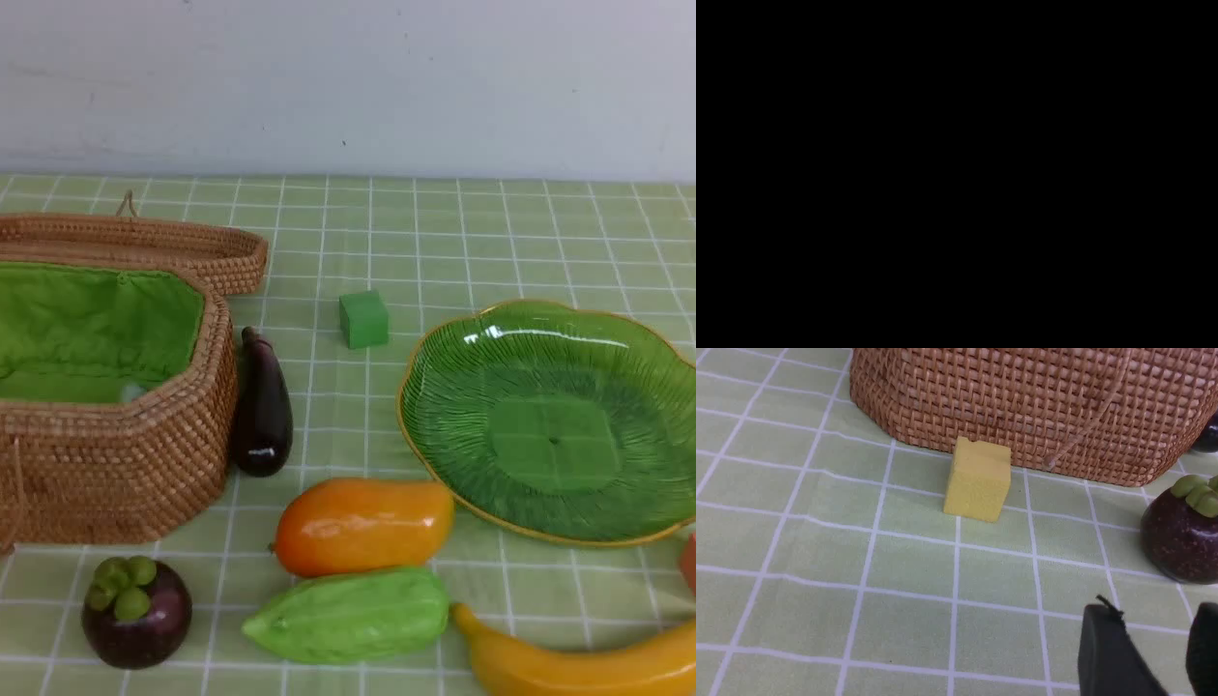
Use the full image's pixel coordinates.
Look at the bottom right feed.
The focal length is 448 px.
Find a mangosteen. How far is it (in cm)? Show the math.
Position in the image: (1198, 537)
Endpoints: (1192, 474), (1205, 584)
Apparent size = sqrt((1205 - 1192)^2 + (584 - 474)^2) = 111 px
True size: about 6.8 cm
Depth = focal length * true size / apparent size = 448 * 6.8 / 111 = 27.4 cm
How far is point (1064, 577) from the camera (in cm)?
28.0
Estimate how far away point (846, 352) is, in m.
0.40
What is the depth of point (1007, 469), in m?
0.27
